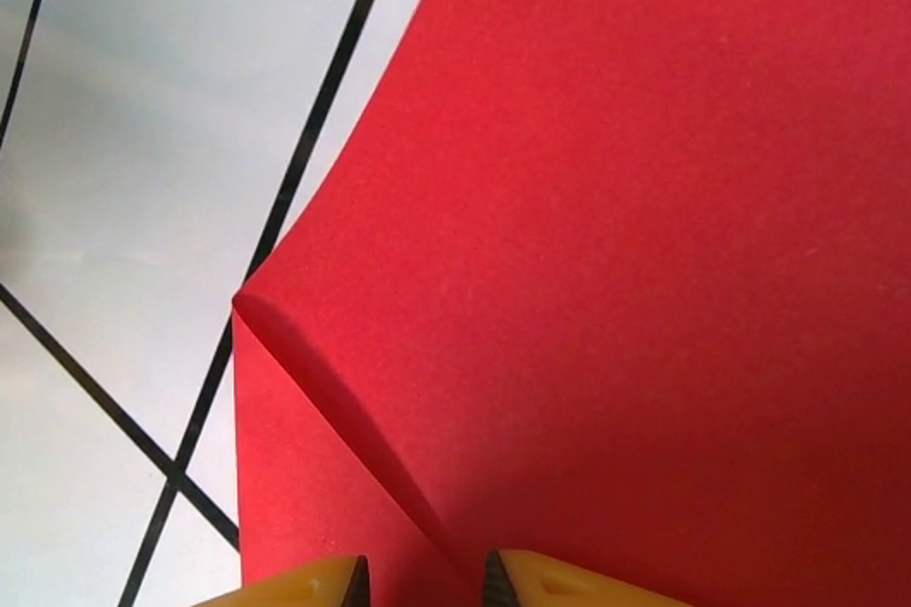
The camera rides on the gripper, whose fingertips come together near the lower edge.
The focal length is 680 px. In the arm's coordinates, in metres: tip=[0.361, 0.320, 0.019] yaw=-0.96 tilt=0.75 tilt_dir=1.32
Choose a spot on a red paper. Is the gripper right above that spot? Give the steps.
Red paper: pixel (612, 306)
Going straight down, the gripper lands at: (443, 583)
Error right in the image ≈ 0.027 m
Error up in the image ≈ 0.036 m
Image right, in the arm's axes = (cos(yaw), sin(yaw)) = (cos(-0.96), sin(-0.96)) = (0.574, -0.819)
Image up, in the arm's axes = (-sin(yaw), cos(yaw)) = (0.819, 0.574)
Move = error right × image right + error up × image up = 0.027 × (0.574, -0.819) + 0.036 × (0.819, 0.574) = (0.045, -0.001) m
Goal = tip + move = (0.361, 0.320) + (0.045, -0.001) = (0.406, 0.319) m
Length of the move = √(0.045² + (-0.001)²) = 0.045 m
Lined up (within 0.02 m)? 0.045 ≥ 0.02, so no
